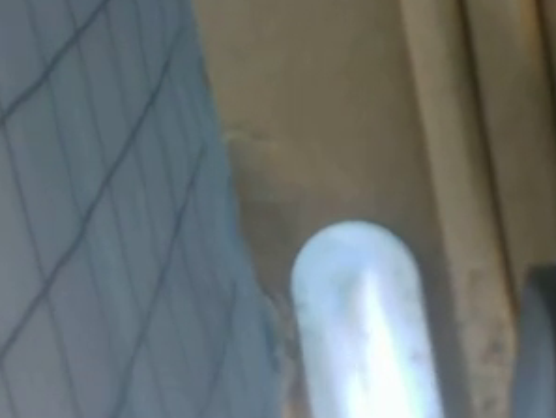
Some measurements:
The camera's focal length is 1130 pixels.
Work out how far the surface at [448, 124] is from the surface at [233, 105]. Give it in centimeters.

2.9 cm.

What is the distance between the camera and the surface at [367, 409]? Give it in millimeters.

142 mm.

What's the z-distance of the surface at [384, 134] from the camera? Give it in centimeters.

13.8 cm.

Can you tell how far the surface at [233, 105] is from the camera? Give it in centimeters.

14.6 cm.

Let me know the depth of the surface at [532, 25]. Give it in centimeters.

12.7 cm.

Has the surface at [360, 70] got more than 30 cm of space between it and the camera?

No.

